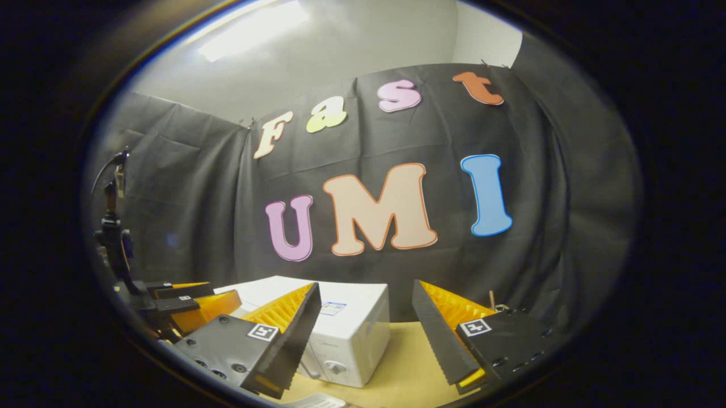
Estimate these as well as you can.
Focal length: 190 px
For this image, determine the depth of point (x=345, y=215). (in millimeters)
Roughly 619 mm.
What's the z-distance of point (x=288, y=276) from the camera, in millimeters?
It's 677 mm away.
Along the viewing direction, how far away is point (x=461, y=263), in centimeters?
It's about 49.0 cm away.
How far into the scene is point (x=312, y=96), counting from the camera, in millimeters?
816 mm or so.
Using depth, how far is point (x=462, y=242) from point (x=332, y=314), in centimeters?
Close to 43.6 cm.
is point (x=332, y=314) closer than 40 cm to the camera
yes
